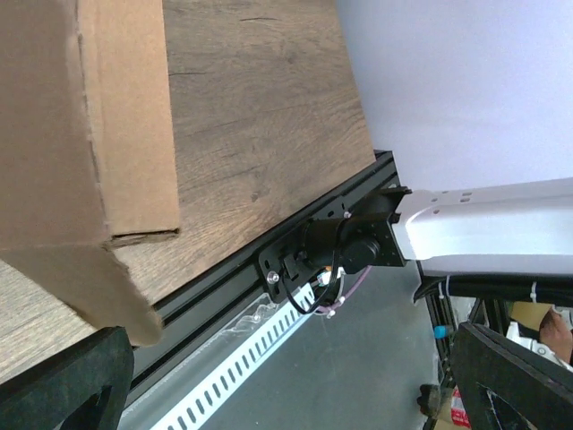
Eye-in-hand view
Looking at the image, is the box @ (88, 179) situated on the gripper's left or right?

left

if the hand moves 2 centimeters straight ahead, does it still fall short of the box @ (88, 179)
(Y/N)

Y

